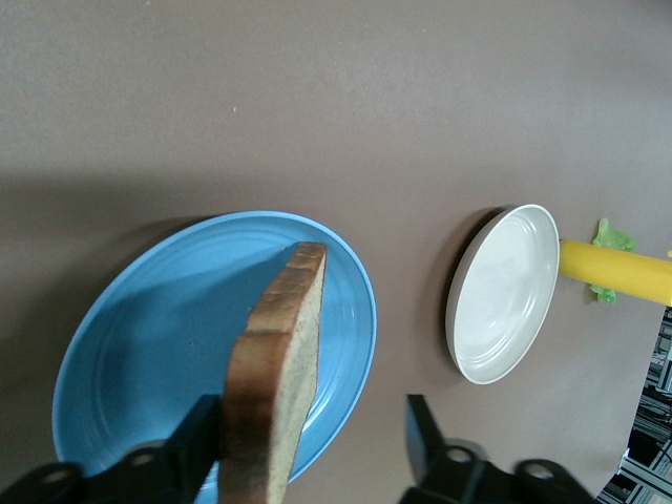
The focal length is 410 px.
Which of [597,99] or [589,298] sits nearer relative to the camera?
[597,99]

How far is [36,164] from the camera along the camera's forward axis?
0.177 m

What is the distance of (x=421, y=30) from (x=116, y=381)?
30.3 centimetres

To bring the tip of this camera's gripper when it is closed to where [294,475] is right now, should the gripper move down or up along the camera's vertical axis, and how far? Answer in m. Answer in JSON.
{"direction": "down", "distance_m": 0.094}

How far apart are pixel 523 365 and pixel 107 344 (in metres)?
0.518

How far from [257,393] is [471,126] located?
30.9 cm

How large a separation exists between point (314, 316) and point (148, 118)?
5.03 inches

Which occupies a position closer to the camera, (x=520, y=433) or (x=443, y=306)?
(x=443, y=306)

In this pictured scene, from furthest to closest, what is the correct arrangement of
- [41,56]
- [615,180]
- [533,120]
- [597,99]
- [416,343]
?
[615,180] → [597,99] → [533,120] → [416,343] → [41,56]

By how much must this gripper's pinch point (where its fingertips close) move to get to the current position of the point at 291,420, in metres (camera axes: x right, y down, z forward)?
(-0.010, 0.008, 0.009)

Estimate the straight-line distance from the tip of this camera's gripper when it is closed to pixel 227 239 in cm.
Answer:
11.3

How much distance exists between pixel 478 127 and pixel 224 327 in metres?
0.277

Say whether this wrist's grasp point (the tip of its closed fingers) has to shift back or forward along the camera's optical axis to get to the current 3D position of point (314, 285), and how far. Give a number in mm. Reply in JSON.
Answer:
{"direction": "forward", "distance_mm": 25}

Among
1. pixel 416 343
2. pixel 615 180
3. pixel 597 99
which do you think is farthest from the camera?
pixel 615 180

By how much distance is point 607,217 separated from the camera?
0.615 metres

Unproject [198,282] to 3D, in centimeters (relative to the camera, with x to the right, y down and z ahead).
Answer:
(-7.9, 1.5, 23.0)

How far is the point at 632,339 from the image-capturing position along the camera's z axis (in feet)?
2.938

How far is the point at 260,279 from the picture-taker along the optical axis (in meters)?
0.258

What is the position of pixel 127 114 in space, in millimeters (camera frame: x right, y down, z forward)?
(-102, -68, 194)

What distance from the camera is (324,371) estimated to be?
12.05 inches

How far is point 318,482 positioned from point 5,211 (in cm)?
30.2

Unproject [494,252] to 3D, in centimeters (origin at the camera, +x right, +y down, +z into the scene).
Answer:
(16.2, -0.4, 42.5)

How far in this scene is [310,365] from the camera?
0.211 metres

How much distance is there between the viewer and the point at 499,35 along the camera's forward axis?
13.83 inches

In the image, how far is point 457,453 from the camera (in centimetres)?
11.2

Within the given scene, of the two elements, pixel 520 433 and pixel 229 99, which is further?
pixel 520 433

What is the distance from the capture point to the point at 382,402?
37.5 centimetres
